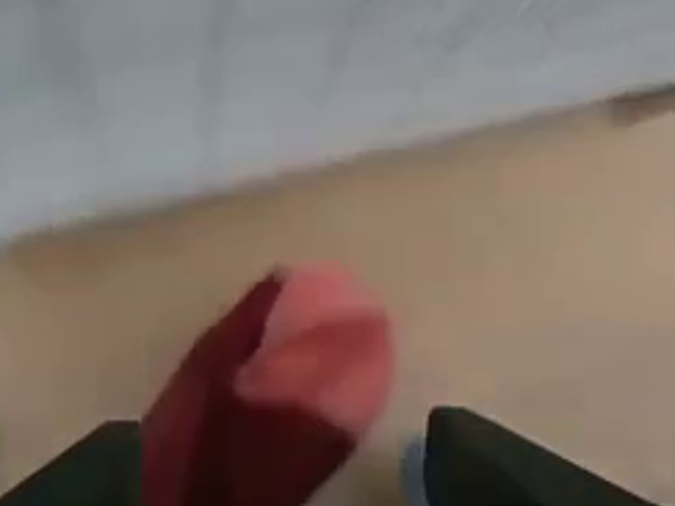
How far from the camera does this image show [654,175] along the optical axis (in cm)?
24.4

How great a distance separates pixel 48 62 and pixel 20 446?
11.0cm

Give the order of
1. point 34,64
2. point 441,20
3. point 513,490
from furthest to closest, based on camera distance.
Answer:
1. point 441,20
2. point 34,64
3. point 513,490

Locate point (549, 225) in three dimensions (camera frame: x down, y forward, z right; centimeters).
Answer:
(-0.7, 23.5, 5.1)

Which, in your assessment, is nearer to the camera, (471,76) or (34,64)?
(34,64)

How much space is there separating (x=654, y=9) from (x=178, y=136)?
0.092 metres

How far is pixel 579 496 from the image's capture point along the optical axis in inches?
3.28

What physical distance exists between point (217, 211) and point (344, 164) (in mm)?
34

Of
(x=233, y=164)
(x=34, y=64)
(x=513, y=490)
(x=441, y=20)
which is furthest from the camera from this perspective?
(x=233, y=164)

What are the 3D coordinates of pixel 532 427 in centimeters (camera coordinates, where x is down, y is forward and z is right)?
(4.2, 22.1, 4.5)

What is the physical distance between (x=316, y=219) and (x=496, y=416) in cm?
6.4

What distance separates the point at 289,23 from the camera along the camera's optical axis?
131mm

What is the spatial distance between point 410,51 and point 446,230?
0.077m

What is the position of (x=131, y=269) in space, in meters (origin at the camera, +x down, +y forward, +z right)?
(0.004, 0.211, -0.050)

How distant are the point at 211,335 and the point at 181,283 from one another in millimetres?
15

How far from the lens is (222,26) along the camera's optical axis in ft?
0.410

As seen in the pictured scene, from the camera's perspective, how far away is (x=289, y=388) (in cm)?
20.7

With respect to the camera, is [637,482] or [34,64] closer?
[34,64]

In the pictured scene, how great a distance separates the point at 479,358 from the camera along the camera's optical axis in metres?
0.223

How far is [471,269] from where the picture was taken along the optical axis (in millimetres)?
228

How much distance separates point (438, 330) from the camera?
0.222 m

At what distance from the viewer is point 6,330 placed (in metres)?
0.201

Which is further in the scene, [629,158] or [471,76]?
[629,158]
